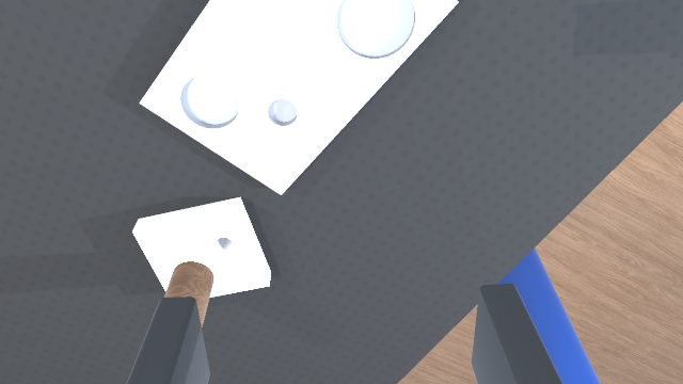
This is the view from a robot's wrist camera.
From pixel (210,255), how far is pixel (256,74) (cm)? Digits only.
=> 12
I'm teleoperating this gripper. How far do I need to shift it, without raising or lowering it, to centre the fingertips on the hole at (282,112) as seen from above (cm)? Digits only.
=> 6
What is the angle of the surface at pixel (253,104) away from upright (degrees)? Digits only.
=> 90
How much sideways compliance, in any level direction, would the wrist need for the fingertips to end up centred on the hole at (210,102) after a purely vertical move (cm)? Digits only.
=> 8
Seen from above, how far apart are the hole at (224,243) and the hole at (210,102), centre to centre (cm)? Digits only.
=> 9
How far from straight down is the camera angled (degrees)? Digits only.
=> 33
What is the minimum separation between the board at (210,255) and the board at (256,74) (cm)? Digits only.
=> 2
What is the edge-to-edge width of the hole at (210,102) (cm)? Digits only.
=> 3
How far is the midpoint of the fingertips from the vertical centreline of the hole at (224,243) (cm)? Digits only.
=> 15
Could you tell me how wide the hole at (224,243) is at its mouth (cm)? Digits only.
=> 1
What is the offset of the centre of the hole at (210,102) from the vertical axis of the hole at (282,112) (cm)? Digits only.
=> 4
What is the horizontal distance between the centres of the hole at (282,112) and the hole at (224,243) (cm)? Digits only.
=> 9
